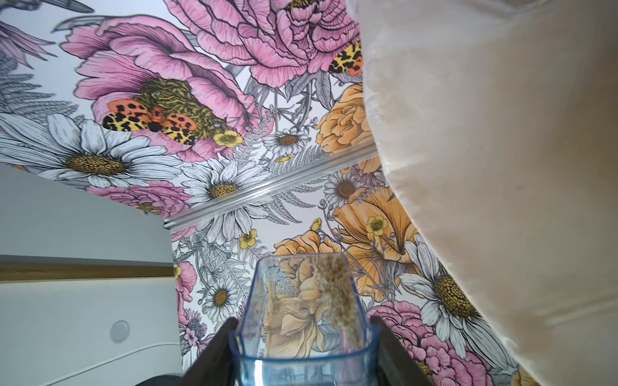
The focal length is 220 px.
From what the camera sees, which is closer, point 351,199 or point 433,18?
point 433,18

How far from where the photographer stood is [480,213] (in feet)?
0.534

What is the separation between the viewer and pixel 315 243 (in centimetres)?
64.0

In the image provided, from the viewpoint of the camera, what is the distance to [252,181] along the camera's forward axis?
0.709 metres

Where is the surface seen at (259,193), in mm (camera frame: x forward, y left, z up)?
(719, 145, 26)

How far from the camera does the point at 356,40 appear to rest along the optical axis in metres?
0.366

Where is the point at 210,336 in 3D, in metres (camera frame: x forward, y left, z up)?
(0.632, 0.270, -0.367)

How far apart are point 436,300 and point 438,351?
0.104 metres

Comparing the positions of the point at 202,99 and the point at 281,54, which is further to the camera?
the point at 202,99

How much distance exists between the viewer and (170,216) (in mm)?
768

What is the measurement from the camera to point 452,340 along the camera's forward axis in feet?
1.690

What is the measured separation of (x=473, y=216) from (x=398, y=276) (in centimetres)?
46.1

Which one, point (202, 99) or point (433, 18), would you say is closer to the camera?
point (433, 18)

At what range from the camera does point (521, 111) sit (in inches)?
6.88

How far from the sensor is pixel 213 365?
0.213 ft

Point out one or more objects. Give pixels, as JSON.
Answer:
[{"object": "clear tray", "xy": [294, 334]}]

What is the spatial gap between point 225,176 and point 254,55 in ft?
1.197

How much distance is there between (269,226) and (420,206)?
1.775ft
